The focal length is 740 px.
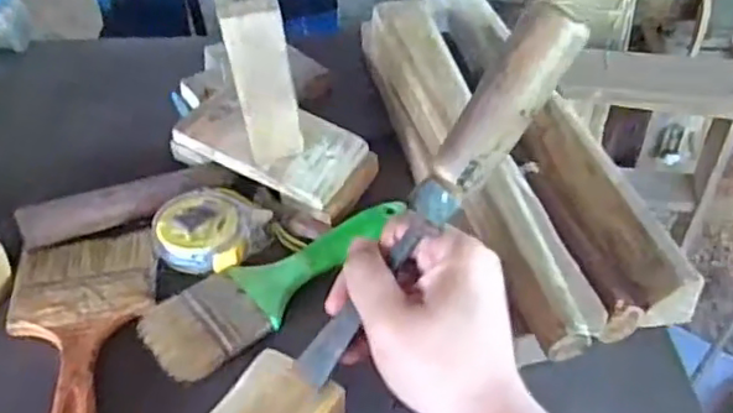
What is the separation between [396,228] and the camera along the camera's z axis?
0.391 meters

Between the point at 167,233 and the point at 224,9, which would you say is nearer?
the point at 224,9

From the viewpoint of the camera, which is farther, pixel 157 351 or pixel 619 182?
pixel 619 182

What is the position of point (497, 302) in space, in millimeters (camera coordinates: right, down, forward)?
(67, 49, 376)

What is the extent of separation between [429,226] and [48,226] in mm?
290

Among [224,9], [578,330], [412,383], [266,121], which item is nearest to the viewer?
[412,383]

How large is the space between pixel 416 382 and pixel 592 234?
0.222m

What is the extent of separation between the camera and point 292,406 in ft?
1.297

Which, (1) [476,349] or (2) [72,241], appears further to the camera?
(2) [72,241]

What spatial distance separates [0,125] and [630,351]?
56.3 centimetres

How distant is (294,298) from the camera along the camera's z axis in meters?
0.489

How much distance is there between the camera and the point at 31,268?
50.9 cm

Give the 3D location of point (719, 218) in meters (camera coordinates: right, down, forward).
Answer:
(0.823, 0.028, 1.680)

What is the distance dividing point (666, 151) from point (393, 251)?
127.5 cm

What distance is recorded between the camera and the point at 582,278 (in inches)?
18.24

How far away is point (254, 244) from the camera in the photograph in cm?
52.3

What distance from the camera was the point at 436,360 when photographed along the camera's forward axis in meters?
0.352

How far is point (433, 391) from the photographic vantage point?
0.349 metres

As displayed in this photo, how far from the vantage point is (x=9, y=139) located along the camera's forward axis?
0.670m

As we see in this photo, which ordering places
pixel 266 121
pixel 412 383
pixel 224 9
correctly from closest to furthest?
pixel 412 383, pixel 224 9, pixel 266 121

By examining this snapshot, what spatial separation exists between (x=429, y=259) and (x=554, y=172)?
241 mm

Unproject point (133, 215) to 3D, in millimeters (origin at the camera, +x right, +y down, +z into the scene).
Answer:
(-168, 7, 541)

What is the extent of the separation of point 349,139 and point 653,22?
1125 mm
